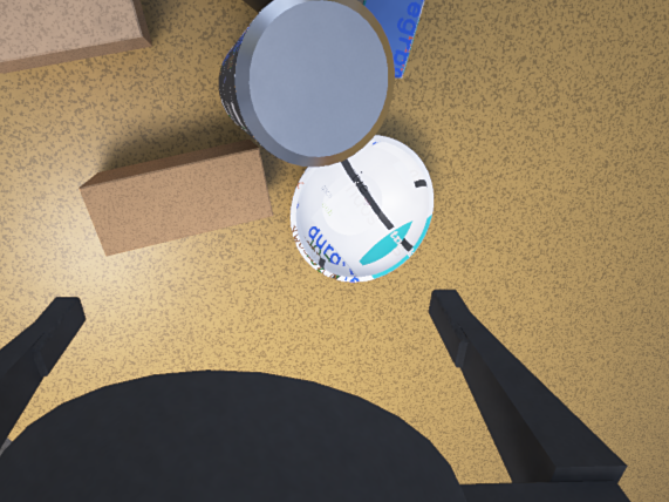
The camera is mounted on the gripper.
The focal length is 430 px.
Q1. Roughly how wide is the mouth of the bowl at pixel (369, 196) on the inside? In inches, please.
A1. 3.5

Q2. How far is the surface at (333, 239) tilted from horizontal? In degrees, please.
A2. 29

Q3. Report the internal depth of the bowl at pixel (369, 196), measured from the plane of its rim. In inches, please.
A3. 0.9

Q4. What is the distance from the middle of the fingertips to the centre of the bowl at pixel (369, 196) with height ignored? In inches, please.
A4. 3.4

